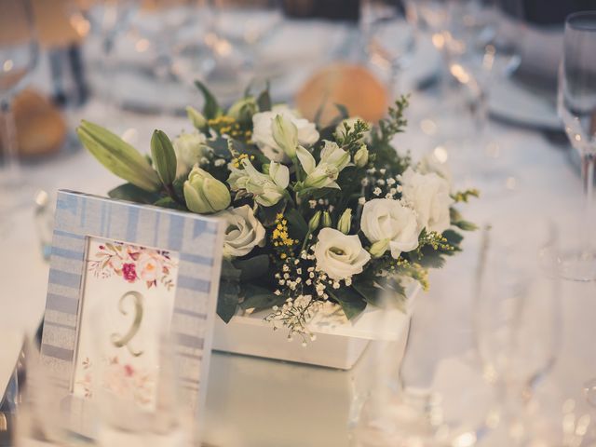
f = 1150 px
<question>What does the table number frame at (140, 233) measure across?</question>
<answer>Approximately 13.7 centimetres.</answer>
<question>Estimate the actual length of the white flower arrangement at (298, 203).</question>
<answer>Approximately 34.1 centimetres.</answer>
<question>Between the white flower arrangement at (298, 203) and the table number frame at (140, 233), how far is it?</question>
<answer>Approximately 15.7 centimetres.</answer>
